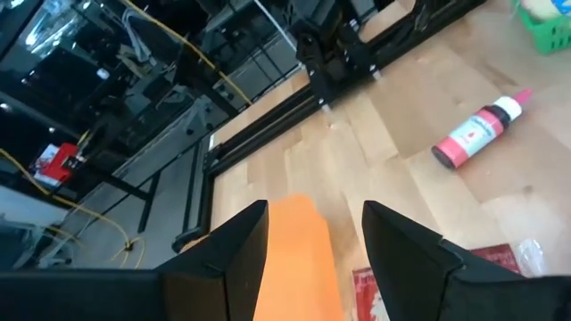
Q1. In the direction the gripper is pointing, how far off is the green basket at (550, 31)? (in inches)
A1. Roughly 10.0 in.

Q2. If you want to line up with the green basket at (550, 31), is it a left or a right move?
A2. Right.

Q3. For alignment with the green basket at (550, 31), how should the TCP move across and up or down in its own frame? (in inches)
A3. 11.0 in right and 3.3 in up.

